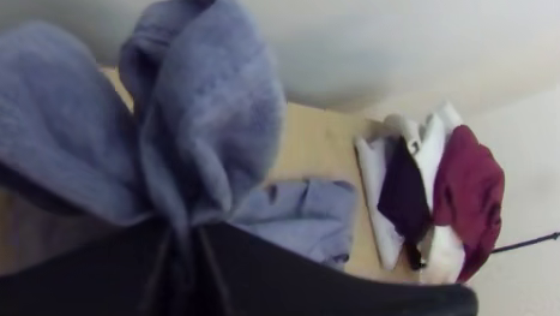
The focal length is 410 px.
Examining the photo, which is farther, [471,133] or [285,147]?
[471,133]

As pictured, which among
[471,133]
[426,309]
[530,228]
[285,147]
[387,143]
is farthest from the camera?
[530,228]

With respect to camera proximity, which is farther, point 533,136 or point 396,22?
point 533,136

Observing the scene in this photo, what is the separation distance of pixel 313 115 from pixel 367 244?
220 mm

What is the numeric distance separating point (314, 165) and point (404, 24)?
1.057ft

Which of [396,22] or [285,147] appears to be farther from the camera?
[396,22]

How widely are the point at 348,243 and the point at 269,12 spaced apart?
0.314 metres

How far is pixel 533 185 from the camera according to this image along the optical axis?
5.582 feet

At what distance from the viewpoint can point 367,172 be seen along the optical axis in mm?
651

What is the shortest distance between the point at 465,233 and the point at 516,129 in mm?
1415

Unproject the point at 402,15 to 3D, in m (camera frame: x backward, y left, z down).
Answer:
(-0.635, -0.210, -0.225)

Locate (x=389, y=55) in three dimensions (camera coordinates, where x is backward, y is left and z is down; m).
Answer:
(-0.813, -0.230, -0.200)

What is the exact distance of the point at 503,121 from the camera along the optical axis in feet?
5.941

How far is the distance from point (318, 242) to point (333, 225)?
0.034 m

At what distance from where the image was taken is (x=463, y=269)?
2.346ft

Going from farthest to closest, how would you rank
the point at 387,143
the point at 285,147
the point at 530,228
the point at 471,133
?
the point at 530,228
the point at 387,143
the point at 471,133
the point at 285,147

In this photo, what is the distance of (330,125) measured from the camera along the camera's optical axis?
617 millimetres

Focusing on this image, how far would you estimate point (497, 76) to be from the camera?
1195mm

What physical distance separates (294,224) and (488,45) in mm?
743

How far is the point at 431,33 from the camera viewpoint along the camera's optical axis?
736 millimetres

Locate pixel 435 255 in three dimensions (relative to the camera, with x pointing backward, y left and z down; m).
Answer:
(-0.677, -0.278, 0.170)

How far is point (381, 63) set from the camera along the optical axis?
2.785ft

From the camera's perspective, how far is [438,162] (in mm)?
629
